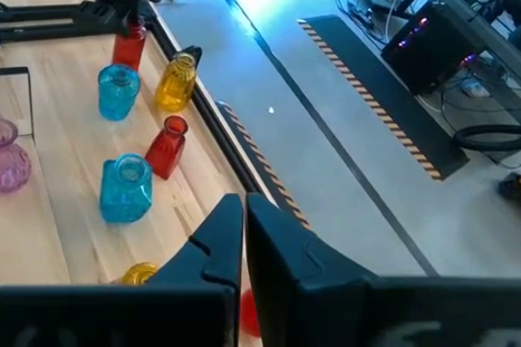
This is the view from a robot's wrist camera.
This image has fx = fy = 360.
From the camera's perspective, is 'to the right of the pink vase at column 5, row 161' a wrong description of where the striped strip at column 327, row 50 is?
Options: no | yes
no
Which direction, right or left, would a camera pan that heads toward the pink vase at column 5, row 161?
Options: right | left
left
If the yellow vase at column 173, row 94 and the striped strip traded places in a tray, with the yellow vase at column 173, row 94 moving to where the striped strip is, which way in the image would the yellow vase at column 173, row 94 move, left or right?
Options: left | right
right
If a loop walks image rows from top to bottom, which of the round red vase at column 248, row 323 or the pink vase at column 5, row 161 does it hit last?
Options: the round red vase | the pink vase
the round red vase
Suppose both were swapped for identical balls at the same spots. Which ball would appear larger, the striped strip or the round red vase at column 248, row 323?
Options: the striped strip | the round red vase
the round red vase
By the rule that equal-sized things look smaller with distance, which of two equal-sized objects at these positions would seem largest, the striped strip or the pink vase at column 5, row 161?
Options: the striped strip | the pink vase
the pink vase
